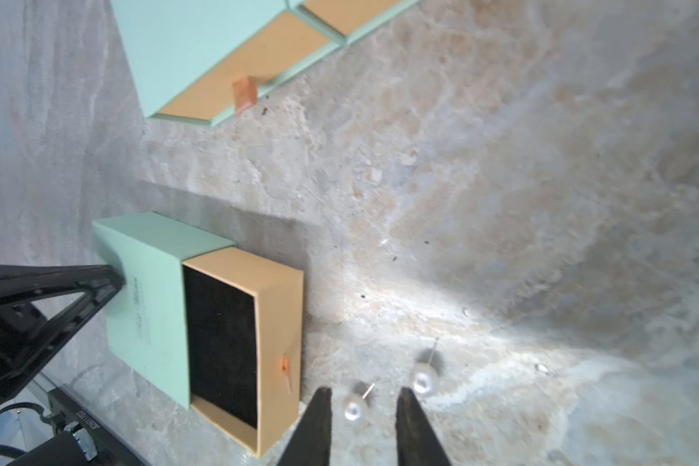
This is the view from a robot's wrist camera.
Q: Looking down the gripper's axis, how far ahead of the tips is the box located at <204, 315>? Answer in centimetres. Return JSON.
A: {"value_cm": 6.7}
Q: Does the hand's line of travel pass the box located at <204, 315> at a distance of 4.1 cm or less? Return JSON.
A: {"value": false}
